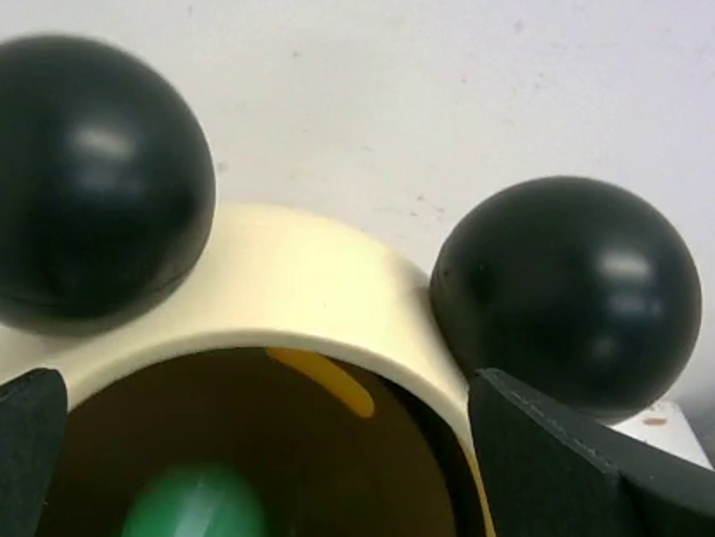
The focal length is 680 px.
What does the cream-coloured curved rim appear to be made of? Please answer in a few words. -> Smooth plastic, by appearance.
depth of the spot @ (304, 258)
(Unit: cm) Tell me briefly. -> I'd say 19.7 centimeters.
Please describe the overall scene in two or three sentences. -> Two glossy black rounded objects sit on either side of a cream-coloured curved rim, against a pale, lightly marked surface. Inside the rim is a dark brown area with a yellow-orange streak and a blurred green rounded object. Dark gripper fingers are partly visible at the lower left and lower right.
Which is closer: the surface at (689, 511), the surface at (430, 192)? Tell me briefly. -> Pretty sure it's the surface at (689, 511).
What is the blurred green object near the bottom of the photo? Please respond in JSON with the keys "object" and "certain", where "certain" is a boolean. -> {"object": "rounded, shiny green object, possibly a ball", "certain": false}
